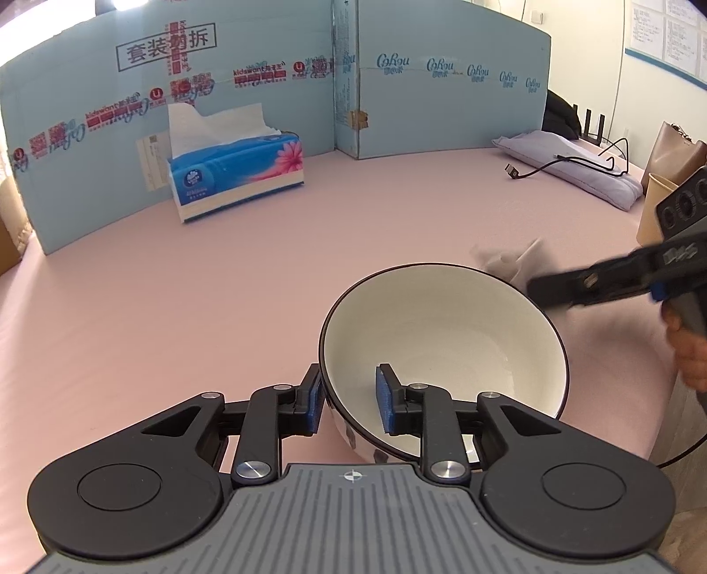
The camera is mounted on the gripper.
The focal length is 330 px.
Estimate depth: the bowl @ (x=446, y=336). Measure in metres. 0.173m
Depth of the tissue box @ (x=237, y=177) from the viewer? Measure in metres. 0.375m
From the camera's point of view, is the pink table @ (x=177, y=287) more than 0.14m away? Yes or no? Yes
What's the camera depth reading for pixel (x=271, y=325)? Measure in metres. 0.247m
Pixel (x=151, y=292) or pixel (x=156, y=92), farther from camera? Pixel (x=156, y=92)
